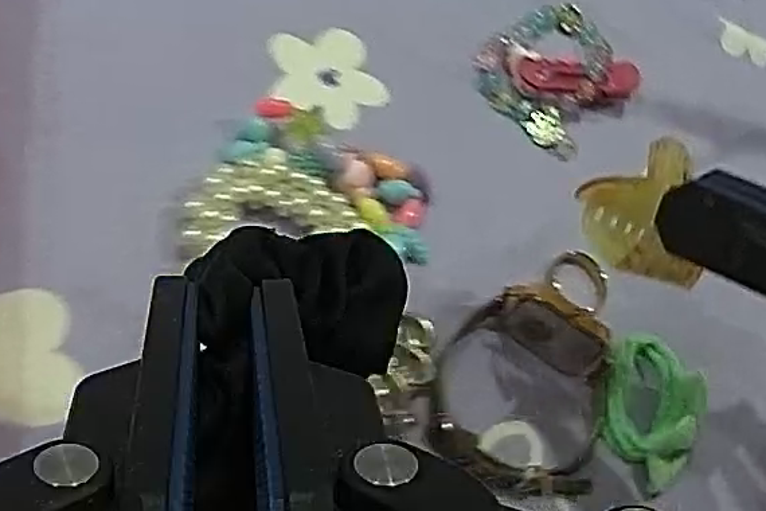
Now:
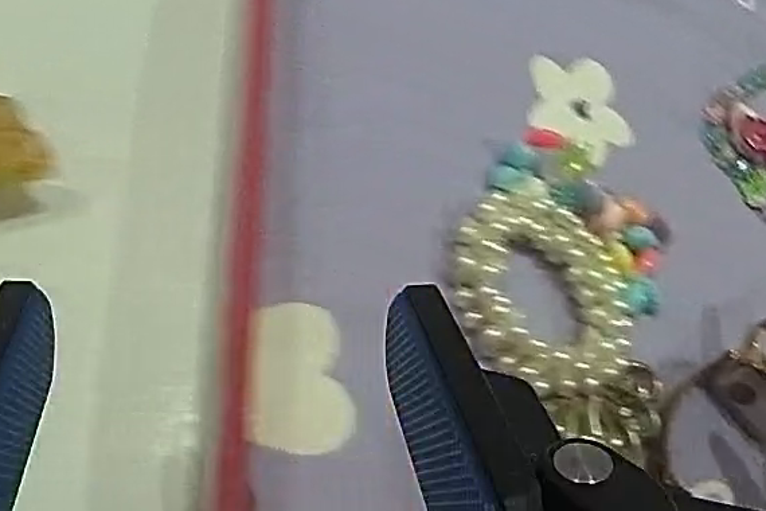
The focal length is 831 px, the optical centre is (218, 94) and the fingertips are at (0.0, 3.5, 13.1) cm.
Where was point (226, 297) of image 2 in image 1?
out of view
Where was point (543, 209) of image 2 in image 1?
[275, 175]
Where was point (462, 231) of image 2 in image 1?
[188, 206]
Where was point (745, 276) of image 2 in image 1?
[536, 214]
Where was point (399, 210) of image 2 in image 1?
[128, 195]
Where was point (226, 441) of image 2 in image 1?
out of view
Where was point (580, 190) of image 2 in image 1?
[318, 153]
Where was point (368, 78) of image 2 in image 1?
[95, 79]
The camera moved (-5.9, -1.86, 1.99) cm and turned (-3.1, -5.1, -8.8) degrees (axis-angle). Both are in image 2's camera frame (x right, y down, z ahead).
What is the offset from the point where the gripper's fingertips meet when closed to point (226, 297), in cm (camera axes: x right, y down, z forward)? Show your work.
In image 1: out of view, so can't triangulate
Depth ≈ 19.0 cm
Right of the camera = (x - centre x) * depth / focal length = (226 - 218) * 19.0 / 831 = 0.2 cm
Down from the camera = (y - centre y) * depth / focal length = (297 - 94) * 19.0 / 831 = 4.6 cm
Offset = (right, down, depth) - fingertips = (0.2, 4.6, 19.0) - (0.0, 3.5, 13.1) = (0.2, 1.1, 5.9) cm
Between the fingers? no
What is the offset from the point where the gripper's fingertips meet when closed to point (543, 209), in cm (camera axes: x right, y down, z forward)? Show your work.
In image 1: (275, 175)
Lens distortion: too large to triangulate
Depth ≈ 22.8 cm
Right of the camera ≈ 9.5 cm
Down from the camera ≈ 3.3 cm
Offset = (right, down, depth) - fingertips = (9.5, 3.3, 22.8) - (0.0, 3.5, 13.1) = (9.5, -0.2, 9.7) cm
Between the fingers? no
